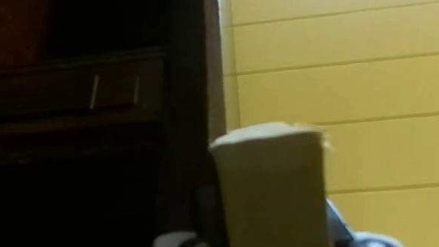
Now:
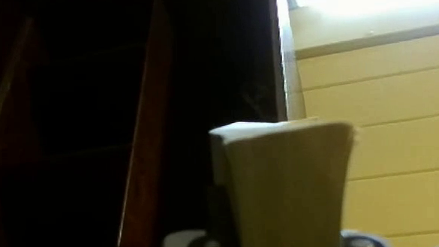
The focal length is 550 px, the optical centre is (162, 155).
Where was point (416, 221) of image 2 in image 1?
[341, 110]
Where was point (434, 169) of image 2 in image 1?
[362, 61]
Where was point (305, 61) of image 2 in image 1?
out of view
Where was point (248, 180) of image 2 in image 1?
moved
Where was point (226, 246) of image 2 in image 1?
on the gripper
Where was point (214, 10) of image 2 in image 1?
out of view
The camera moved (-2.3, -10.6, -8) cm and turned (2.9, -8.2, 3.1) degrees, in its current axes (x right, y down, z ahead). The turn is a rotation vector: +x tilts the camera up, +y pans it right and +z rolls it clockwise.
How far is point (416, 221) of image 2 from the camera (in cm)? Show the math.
In image 1: (341, 110)
Lens distortion: small
With the camera's turn undone = (341, 110) rotated by (-2.9, 8.2, -3.1) degrees = (430, 124)
Disparity in y = 124 - 221 = -97 px
Pixels from centre = 124 - 155 = -31 px
Depth = (focal length * move down - pixels from centre * move ahead) / disparity = (550 * (-10.6) - (-31) * (-8)) / (-97) = (-5830 - 248) / (-97) = -6078 / (-97) = 62.7 cm
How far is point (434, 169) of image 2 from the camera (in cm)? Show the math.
In image 1: (362, 61)
Lens distortion: small
With the camera's turn undone = (362, 61) rotated by (-2.9, 8.2, -3.1) degrees = (449, 71)
Disparity in y = 71 - 169 = -98 px
Pixels from centre = 71 - 155 = -84 px
Depth = (focal length * move down - pixels from centre * move ahead) / disparity = (550 * (-10.6) - (-84) * (-8)) / (-98) = (-5830 - 672) / (-98) = -6502 / (-98) = 66.3 cm
